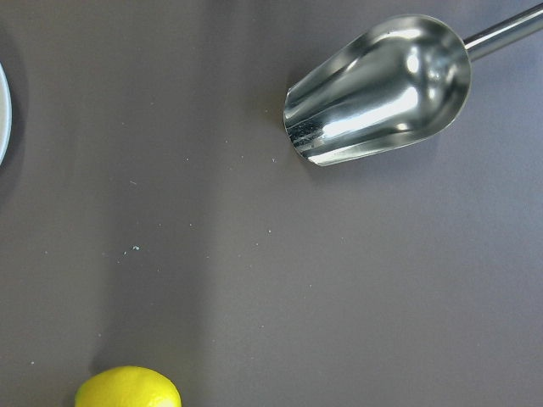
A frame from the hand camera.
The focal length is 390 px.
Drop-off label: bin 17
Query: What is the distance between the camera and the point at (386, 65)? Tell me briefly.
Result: 31.4 centimeters or so.
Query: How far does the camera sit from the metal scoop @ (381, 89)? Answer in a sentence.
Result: It's roughly 31.6 centimeters from the lens.
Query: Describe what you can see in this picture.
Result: A shiny metal scoop lies at the top right of a plain, dark greyish surface, with its handle running out of the frame. A rounded yellow object is partly visible at the bottom left, and the curved edge of something white shows at the left side. A few small pale specks are scattered on the surface.
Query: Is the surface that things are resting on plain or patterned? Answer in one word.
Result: Plain
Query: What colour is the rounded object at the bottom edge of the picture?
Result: The rounded object at the bottom edge is yellow.
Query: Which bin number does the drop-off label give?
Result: The drop-off label gives bin 17.
